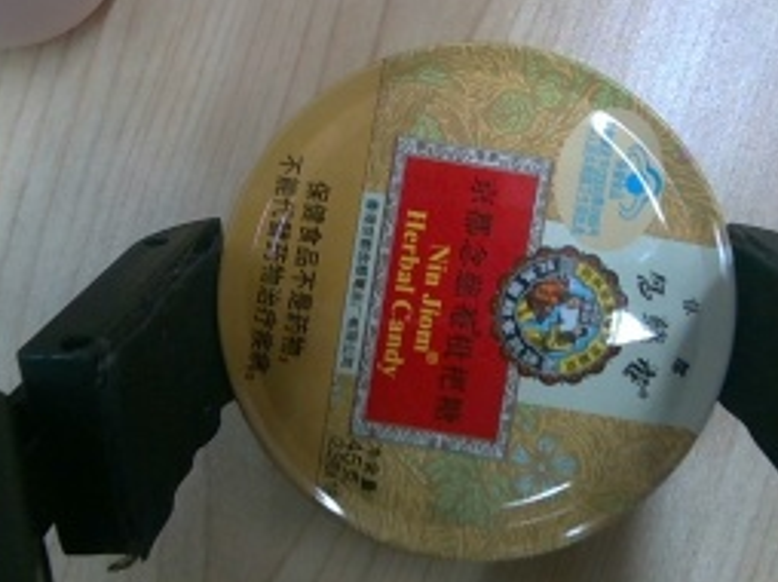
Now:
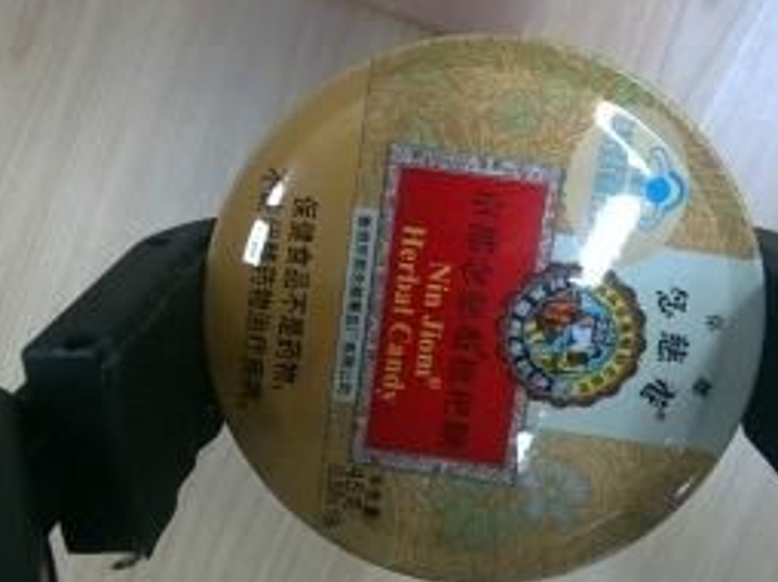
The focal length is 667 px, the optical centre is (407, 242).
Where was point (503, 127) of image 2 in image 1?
moved
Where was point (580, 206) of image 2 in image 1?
moved
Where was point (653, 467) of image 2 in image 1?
moved
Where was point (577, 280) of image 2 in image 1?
moved
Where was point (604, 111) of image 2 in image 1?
moved
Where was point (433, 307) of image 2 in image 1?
moved
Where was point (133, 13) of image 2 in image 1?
out of view
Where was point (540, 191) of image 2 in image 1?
moved
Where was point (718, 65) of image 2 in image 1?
hidden
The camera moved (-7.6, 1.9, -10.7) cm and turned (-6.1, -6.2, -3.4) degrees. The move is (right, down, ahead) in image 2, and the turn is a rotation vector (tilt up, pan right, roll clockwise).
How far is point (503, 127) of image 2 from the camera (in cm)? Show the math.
In image 1: it moved, so can't triangulate
Depth by eye ≈ 7.8 cm
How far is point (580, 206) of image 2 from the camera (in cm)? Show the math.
In image 1: it moved, so can't triangulate
Depth by eye ≈ 7.9 cm
